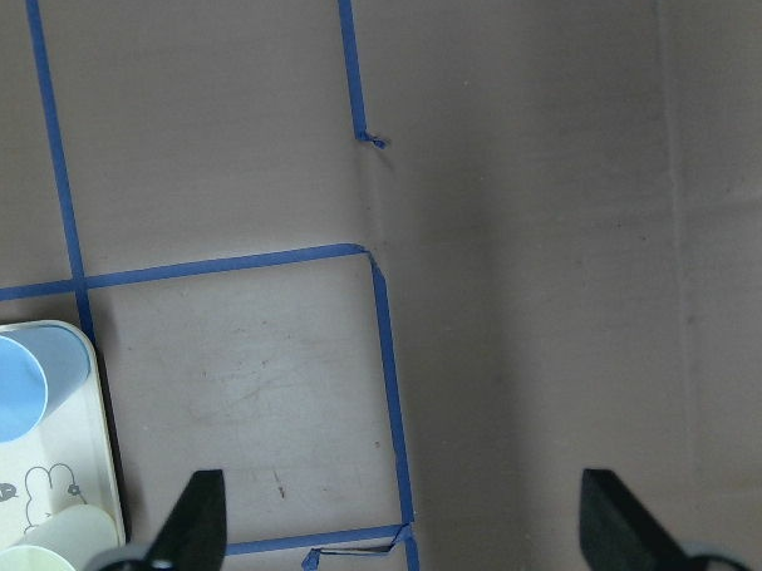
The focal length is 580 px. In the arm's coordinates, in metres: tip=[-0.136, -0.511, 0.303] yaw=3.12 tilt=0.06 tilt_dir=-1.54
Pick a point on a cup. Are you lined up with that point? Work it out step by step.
Cup: pixel (18, 375)
Where the gripper would land: (383, 324)
Offset right in the picture ≈ -0.292 m
Offset up in the picture ≈ -0.035 m
Picture right, in the arm's axes = (cos(yaw), sin(yaw)) = (cos(3.12), sin(3.12)) = (-1.000, 0.022)
Picture up, in the arm's axes = (-sin(yaw), cos(yaw)) = (-0.022, -1.000)
Move = offset right × picture right + offset up × picture up = -0.292 × (-1.000, 0.022) + (-0.035) × (-0.022, -1.000) = (0.293, 0.029) m
New position = tip + move = (-0.136, -0.511) + (0.293, 0.029) = (0.157, -0.482) m
Distance to move = √(0.293² + 0.029²) = 0.294 m
Lined up (within 0.02 m)? 0.294 ≥ 0.02, so no
